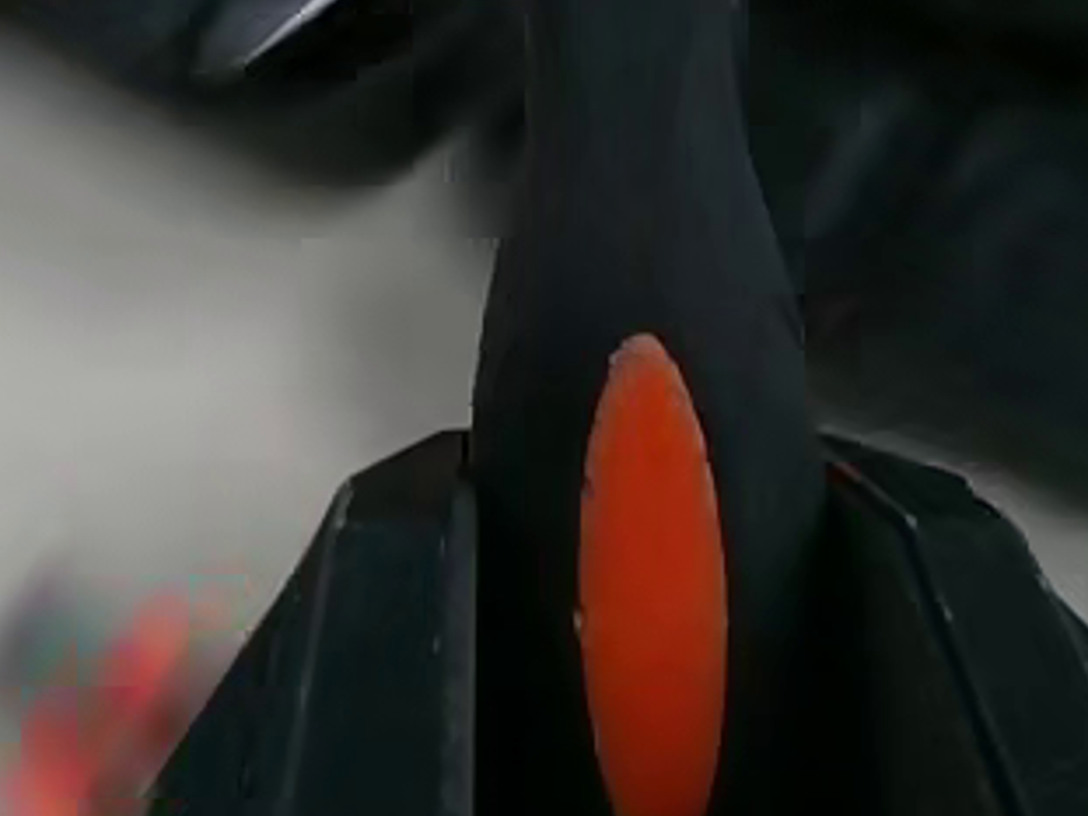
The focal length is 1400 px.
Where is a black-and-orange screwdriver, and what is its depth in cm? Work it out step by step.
Location: (645, 450)
Edges: (484, 350), (799, 339)
Size in pixels = sqrt((799 - 484)^2 + (350 - 339)^2) = 315 px
Physical size: about 1.9 cm
Depth = focal length * physical size / size in pixels = 1400 * 1.9 / 315 = 8.4 cm
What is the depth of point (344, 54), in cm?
22.1
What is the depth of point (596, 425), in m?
0.078
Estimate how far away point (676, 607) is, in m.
0.075
